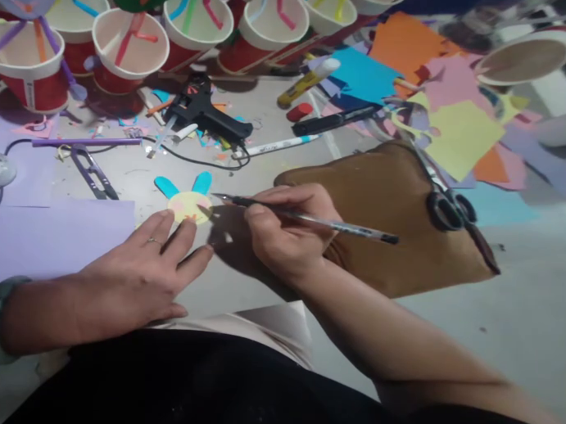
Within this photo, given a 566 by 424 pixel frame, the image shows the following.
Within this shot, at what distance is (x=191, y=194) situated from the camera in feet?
0.939

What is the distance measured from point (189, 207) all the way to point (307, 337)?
1.233ft

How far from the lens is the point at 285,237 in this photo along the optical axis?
247 mm

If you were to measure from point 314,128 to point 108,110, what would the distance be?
25.2 cm

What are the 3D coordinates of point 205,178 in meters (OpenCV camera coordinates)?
(-0.075, -0.049, 0.292)

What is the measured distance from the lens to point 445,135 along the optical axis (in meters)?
0.483

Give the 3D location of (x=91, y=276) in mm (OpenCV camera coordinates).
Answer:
(-126, 66, 159)

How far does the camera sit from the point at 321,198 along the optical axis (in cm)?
24.0

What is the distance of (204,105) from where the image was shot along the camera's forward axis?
286 millimetres

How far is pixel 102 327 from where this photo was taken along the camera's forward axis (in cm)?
14.8

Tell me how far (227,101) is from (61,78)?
208mm

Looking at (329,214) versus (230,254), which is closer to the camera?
(329,214)

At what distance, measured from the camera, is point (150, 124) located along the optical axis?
0.271 metres

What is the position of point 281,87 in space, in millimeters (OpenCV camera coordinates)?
(2, -219, 383)

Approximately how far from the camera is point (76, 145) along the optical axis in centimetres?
21.3

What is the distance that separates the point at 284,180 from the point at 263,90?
164 millimetres

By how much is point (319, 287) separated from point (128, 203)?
203 millimetres

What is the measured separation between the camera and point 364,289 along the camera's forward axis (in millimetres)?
315

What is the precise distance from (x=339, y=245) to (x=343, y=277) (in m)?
0.066
